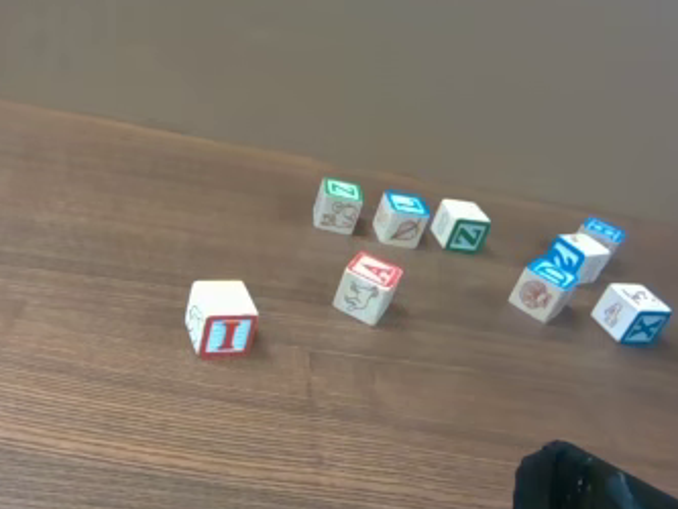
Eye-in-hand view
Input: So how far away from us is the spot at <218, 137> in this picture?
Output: about 24.0 inches
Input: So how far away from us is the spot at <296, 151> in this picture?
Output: about 24.8 inches
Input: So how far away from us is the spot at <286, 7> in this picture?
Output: about 21.9 inches
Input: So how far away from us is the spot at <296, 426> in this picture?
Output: about 13.1 inches
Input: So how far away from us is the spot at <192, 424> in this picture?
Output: about 12.3 inches
